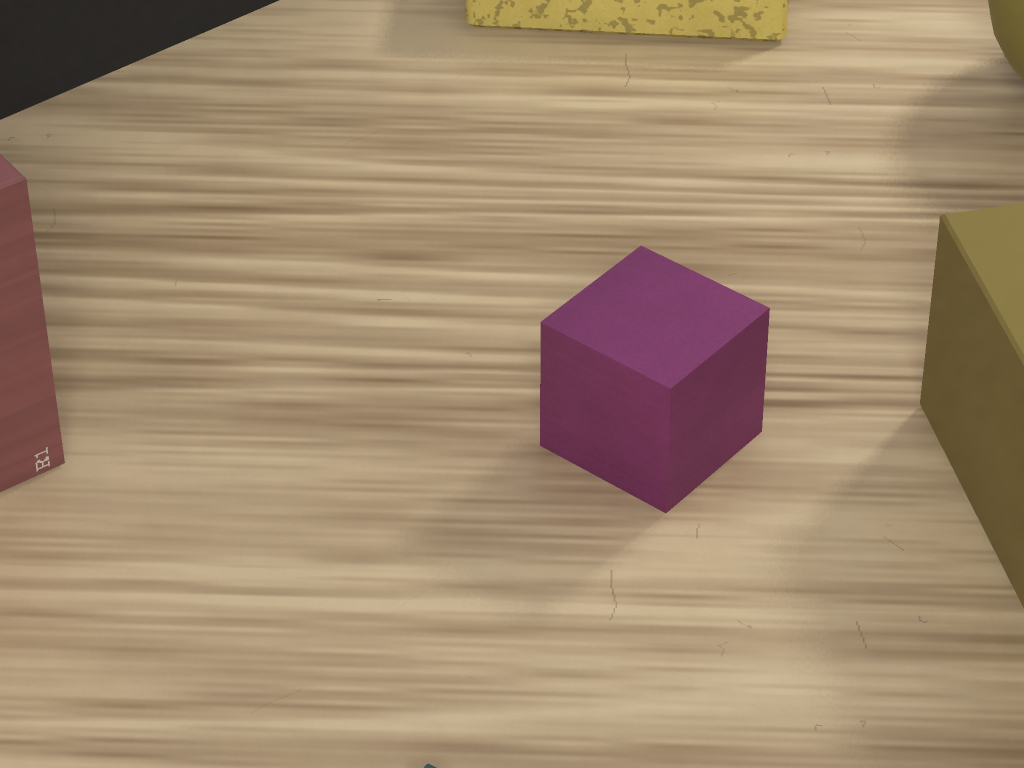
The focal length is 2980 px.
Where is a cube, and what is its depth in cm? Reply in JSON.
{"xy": [653, 377], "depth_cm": 63.1}
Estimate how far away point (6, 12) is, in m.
0.752
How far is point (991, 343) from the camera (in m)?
0.623
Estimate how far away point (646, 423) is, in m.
0.640
